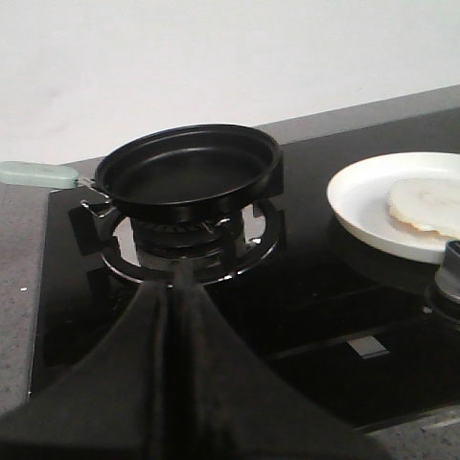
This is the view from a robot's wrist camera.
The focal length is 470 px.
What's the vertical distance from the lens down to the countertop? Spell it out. Twenty-five centimetres.
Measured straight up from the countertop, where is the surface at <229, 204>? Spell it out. Eight centimetres.
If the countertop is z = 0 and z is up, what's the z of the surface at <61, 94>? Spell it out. Ten centimetres.
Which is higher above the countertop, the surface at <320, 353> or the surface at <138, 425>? The surface at <138, 425>.
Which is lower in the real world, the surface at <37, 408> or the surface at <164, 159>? The surface at <164, 159>.
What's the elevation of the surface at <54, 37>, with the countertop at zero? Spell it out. Seventeen centimetres.
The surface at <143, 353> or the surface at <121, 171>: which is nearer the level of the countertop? The surface at <121, 171>.
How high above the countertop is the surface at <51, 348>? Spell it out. Zero centimetres.
